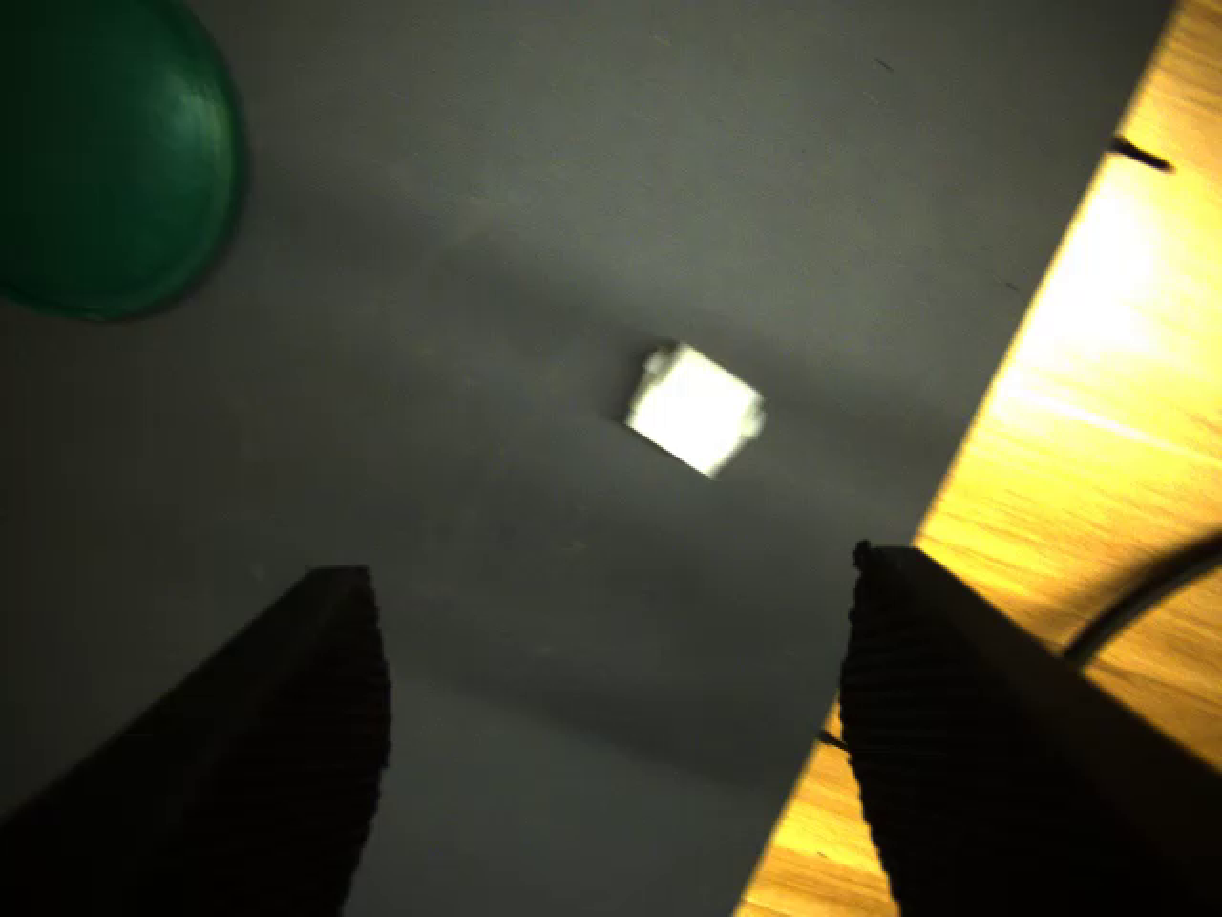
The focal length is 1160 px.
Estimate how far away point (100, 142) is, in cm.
24.7
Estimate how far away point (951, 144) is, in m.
0.240
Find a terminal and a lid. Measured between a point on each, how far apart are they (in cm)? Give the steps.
Terminal: at (697, 409), depth ~ 25.2 cm
Lid: at (105, 153), depth ~ 24.8 cm
Gap in the image plane ~ 13.7 cm
Depth gap = 25.2 - 24.8 = 0.4 cm
Straight-line distance = sqrt(gap in the image plane**2 + depth gap**2) = sqrt(13.7**2 + 0.4**2) = 13.7 cm
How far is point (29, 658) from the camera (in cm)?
28.2
